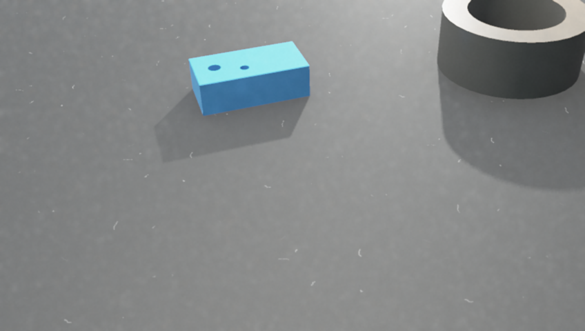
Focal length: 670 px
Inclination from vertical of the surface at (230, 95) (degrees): 0
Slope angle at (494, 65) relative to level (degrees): 90
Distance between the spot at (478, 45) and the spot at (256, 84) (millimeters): 169
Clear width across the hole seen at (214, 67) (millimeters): 10
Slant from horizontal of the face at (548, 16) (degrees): 90
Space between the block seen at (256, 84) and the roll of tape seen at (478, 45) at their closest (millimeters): 114
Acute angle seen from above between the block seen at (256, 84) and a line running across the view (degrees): 17
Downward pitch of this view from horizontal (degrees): 37
